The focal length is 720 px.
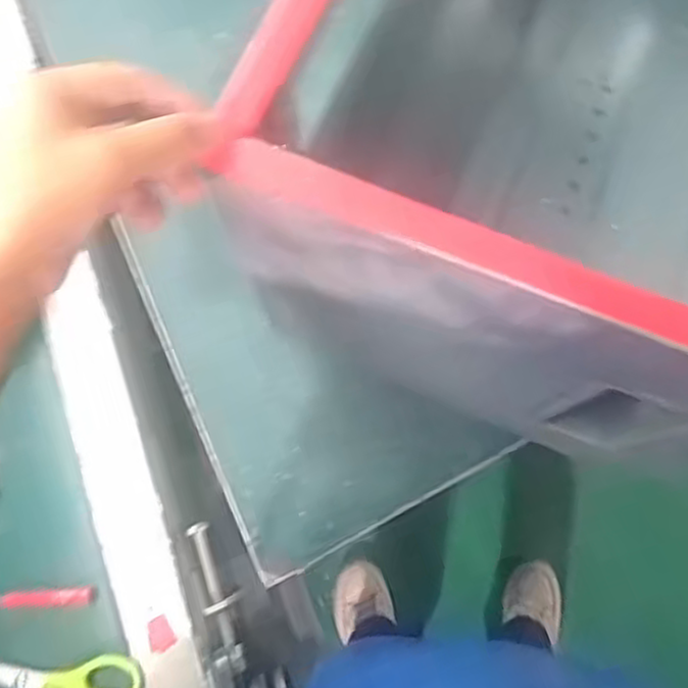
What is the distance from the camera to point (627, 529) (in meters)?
1.50

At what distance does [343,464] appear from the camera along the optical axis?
563 millimetres

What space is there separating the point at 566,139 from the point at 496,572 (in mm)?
830

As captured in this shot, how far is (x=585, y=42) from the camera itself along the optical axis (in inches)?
28.25

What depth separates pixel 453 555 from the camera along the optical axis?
4.065 ft

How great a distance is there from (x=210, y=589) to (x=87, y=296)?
0.790 ft

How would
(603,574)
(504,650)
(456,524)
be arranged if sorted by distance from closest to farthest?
(504,650), (456,524), (603,574)

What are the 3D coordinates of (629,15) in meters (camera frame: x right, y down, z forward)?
(0.306, -0.349, 0.698)

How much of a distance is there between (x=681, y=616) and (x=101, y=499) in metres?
1.33

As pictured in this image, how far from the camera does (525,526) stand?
124.8 cm

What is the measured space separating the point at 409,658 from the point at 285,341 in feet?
0.75

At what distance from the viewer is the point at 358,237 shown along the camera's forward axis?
297 mm

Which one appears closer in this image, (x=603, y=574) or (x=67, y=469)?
(x=67, y=469)

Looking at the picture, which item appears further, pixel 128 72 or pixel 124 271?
pixel 124 271

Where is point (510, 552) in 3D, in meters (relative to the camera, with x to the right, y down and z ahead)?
(0.283, 0.334, 1.245)

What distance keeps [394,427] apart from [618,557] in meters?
1.15

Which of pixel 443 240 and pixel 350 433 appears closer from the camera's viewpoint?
pixel 443 240

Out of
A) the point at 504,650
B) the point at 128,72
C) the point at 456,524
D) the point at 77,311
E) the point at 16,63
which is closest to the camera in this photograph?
the point at 128,72

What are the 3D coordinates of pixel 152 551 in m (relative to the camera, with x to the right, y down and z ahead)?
(-0.132, 0.141, 0.553)

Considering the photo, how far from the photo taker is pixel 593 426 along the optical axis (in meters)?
0.48

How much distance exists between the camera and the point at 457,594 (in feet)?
4.03

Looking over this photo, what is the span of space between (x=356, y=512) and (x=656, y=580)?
116.8cm

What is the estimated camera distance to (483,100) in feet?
1.98
